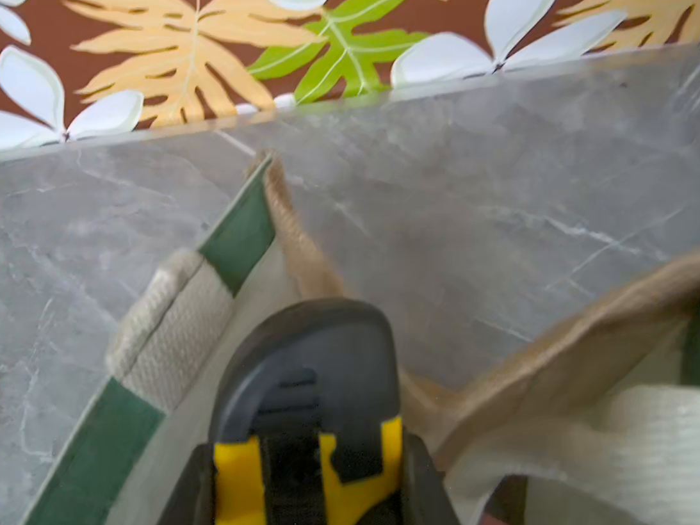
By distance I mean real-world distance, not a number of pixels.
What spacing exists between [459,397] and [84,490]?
0.322 ft

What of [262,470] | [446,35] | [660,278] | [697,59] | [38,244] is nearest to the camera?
[262,470]

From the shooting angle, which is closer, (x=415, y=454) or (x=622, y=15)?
(x=415, y=454)

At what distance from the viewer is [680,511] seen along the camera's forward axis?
0.091m

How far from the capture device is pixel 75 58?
1.257ft

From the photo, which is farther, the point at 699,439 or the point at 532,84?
the point at 532,84

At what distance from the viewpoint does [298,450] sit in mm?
80

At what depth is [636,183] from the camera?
1.342 ft

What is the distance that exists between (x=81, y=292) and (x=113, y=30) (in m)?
0.235

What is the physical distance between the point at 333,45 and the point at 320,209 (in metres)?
0.164

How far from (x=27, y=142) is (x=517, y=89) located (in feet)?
1.827

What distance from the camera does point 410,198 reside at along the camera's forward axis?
1.325 feet

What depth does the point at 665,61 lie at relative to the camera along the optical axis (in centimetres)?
47.9

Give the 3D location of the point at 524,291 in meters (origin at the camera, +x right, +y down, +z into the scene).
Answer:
(0.131, 0.019, 0.365)

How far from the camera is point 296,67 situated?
443 mm

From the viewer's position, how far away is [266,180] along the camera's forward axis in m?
0.132

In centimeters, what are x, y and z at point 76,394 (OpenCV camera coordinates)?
(-22.0, 9.9, 32.3)

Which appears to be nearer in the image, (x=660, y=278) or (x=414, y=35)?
(x=660, y=278)

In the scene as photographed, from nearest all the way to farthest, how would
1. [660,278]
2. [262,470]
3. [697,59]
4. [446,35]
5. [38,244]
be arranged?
[262,470] < [660,278] < [38,244] < [446,35] < [697,59]

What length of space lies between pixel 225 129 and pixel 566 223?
1.090ft

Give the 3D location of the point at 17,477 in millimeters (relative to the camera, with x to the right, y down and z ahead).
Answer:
(-248, 150, 297)

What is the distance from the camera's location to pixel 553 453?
11.3 centimetres

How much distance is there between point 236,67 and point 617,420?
1.418 ft
